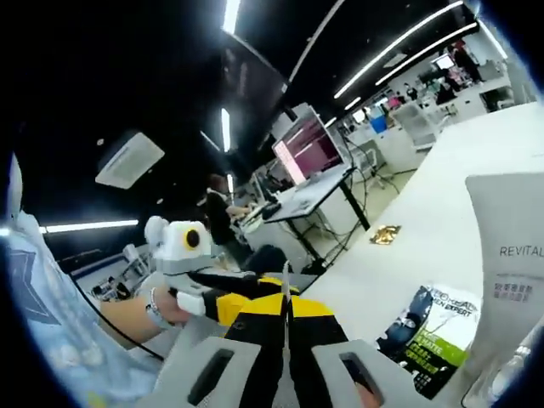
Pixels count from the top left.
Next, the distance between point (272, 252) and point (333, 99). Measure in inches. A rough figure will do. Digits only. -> 201
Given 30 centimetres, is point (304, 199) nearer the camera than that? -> No
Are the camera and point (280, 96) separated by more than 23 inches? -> No
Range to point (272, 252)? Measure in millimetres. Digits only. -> 1528
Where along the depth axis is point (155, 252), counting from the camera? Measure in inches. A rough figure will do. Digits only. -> 7
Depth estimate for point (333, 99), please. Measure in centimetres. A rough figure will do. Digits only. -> 456
